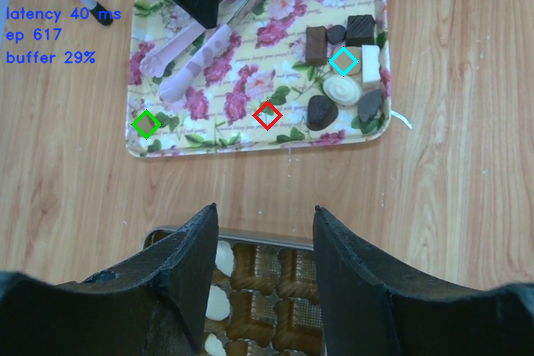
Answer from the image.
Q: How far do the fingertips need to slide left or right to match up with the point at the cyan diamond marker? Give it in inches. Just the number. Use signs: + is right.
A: 2.8
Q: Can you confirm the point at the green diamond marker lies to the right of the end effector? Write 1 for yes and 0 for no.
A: 0
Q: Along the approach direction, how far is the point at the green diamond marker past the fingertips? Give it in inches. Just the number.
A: 8.2
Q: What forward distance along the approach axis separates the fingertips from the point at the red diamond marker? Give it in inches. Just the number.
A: 7.3
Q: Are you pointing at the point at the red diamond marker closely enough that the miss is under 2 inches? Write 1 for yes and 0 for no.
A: 0
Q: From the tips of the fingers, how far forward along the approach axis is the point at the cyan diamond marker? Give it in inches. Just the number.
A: 8.0
